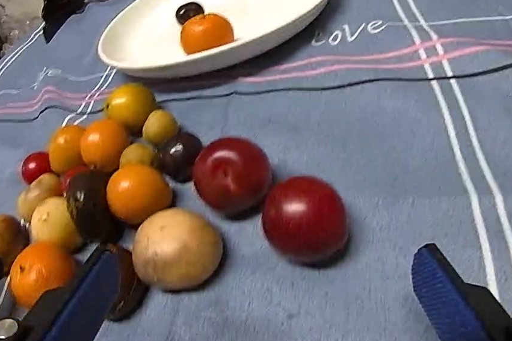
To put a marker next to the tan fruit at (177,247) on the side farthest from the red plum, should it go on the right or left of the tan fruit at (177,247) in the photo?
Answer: left
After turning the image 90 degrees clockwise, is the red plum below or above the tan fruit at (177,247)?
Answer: below
